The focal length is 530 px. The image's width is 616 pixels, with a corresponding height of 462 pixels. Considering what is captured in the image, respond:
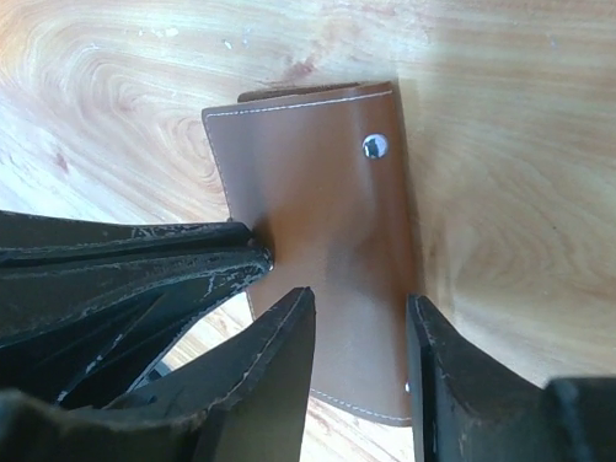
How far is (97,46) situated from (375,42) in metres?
0.183

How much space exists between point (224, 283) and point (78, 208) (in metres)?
0.255

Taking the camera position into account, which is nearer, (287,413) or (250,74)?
(287,413)

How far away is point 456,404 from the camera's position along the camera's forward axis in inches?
2.66

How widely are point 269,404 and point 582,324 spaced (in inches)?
3.00

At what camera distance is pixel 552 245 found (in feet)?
0.388

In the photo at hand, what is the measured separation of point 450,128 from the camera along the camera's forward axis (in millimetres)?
130

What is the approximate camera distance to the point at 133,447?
0.048 metres

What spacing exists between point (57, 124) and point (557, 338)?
336mm

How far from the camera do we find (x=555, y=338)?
0.126 m

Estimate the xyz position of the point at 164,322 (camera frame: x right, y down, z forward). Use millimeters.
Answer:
(-43, 28, 166)

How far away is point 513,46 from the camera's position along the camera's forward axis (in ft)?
0.364

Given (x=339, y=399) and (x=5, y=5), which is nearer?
(x=339, y=399)

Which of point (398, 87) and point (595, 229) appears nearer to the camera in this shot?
point (595, 229)

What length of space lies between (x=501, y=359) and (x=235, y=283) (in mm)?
85

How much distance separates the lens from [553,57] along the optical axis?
105mm

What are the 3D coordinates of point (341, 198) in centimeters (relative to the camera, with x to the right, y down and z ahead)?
(1.0, -0.9, 14.8)

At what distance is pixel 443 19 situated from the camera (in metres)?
0.122

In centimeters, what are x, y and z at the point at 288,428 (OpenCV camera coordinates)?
(-0.4, 4.2, 11.4)

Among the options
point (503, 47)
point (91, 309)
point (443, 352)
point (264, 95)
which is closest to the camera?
point (443, 352)

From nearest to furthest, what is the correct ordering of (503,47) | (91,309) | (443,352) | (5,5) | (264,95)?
1. (443,352)
2. (503,47)
3. (91,309)
4. (264,95)
5. (5,5)

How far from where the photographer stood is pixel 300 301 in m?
0.134
